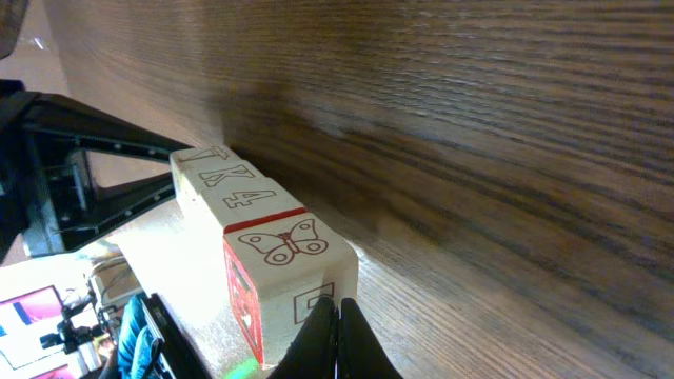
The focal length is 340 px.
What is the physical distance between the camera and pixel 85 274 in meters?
2.049

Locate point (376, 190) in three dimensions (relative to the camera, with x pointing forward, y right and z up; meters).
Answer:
(0.113, 0.014, -0.001)

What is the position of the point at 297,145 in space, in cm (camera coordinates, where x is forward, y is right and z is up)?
(13.9, -1.5, 1.7)

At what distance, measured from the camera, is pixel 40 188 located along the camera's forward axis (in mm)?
144

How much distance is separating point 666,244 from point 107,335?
7.150ft

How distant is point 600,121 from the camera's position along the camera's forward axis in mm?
64

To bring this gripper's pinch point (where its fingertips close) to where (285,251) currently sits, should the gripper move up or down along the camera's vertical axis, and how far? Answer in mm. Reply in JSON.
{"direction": "up", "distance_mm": 17}

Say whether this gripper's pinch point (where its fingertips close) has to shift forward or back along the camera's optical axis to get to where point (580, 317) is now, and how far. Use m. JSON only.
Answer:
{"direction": "back", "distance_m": 0.019}

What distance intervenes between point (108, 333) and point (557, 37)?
216.1 centimetres

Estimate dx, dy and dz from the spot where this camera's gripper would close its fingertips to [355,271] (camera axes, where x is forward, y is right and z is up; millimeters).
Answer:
(4, 6, 11)

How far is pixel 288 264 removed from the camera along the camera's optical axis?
9.2cm

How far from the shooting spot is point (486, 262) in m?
0.090

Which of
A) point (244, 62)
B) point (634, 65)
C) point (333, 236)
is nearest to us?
point (634, 65)

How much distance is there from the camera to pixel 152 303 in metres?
0.490

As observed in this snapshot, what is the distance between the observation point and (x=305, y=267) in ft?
0.299

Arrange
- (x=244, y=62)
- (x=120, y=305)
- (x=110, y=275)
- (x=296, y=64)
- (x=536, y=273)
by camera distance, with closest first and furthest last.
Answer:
(x=536, y=273)
(x=296, y=64)
(x=244, y=62)
(x=120, y=305)
(x=110, y=275)

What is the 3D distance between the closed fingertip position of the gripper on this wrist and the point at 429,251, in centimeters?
3.4

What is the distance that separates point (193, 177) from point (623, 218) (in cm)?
13.7

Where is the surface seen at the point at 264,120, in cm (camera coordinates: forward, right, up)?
(15.3, -3.1, 3.0)

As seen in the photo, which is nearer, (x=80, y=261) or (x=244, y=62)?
(x=244, y=62)

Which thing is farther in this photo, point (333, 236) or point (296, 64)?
point (296, 64)

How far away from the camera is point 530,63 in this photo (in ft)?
0.231

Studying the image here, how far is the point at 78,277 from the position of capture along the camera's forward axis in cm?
203.1

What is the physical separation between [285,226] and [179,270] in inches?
11.36

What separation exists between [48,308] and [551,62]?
2550 millimetres

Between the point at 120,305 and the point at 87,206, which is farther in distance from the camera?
the point at 120,305
